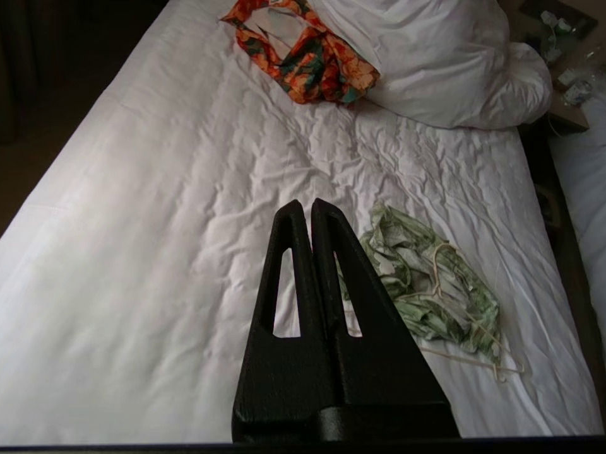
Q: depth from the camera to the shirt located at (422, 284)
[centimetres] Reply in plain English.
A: The shirt located at (422, 284) sits about 80.0 cm away.
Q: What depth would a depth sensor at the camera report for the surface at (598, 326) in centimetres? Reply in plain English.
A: Estimated at 145.7 cm.
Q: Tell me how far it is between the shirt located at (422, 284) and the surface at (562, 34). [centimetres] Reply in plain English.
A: Looks like 178.1 cm.
